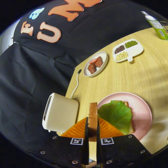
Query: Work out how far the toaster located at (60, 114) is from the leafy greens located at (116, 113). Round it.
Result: Approximately 10 inches.
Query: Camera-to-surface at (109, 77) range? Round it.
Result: Approximately 13 inches.
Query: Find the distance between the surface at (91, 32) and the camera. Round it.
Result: Approximately 19 inches.
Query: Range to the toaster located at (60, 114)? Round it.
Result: Approximately 12 inches.
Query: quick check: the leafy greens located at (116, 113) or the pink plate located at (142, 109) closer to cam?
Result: The pink plate.
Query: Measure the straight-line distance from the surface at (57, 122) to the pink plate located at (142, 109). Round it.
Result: Approximately 13 inches.
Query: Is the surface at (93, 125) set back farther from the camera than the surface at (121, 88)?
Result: No.
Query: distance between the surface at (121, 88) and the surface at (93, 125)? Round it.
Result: Approximately 8 inches.
